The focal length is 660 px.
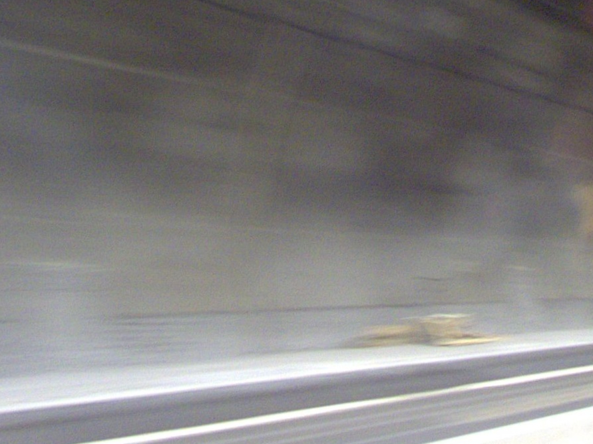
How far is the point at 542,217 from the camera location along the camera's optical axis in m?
15.1

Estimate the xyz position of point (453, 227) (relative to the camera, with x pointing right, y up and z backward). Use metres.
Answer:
(3.31, -0.10, -13.63)

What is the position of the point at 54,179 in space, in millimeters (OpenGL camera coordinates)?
(-3203, 530, -9563)

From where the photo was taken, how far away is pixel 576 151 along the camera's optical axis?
14897 millimetres

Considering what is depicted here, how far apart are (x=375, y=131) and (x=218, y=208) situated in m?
3.15

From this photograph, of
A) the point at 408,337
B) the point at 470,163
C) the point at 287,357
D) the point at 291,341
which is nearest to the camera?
the point at 287,357

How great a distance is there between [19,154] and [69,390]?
10.2ft

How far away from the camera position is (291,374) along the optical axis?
371 inches

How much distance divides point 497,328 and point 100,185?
8581 millimetres

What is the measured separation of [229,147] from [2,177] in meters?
3.15

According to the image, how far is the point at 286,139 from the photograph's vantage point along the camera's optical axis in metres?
11.2

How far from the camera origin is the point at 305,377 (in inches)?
360

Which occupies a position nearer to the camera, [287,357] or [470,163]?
[287,357]

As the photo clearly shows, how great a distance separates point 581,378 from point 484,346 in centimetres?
334

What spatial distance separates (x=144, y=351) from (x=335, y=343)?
10.9 ft

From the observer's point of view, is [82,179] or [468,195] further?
[468,195]

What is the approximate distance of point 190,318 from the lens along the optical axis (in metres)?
10.5

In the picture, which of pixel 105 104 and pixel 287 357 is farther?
pixel 287 357

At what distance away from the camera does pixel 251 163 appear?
11022mm

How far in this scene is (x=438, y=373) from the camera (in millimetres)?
9345

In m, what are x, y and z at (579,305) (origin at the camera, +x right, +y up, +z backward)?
(7.15, -2.02, -15.81)

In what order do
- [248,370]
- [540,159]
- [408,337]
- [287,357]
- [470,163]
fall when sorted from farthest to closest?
[540,159]
[470,163]
[408,337]
[287,357]
[248,370]

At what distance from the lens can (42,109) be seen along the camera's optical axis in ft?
30.5
